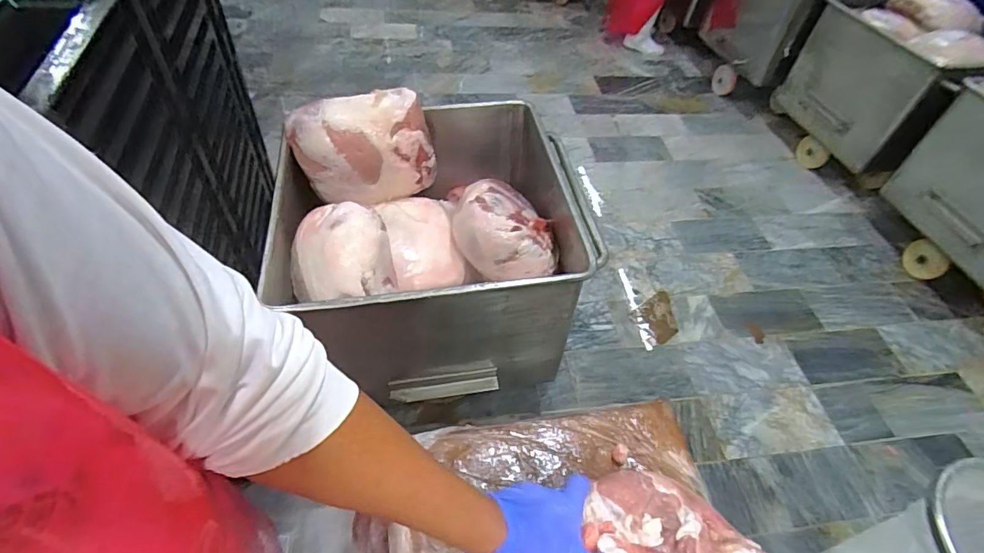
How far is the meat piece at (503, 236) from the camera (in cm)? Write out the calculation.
Edge pixels: (451, 229), (551, 230)
True span ≈ 25.3 cm
Apparent span = √((551 − 451)² + (230 − 229)²) = 100 px
Focal length ≈ 490 px
Distance = focal length × true span ÷ apparent span = 490 × 25.3 ÷ 100 = 124.0 cm
